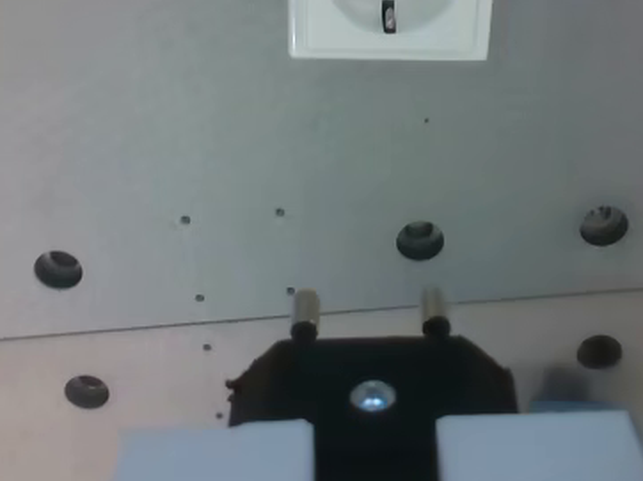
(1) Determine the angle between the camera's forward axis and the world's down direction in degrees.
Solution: 32
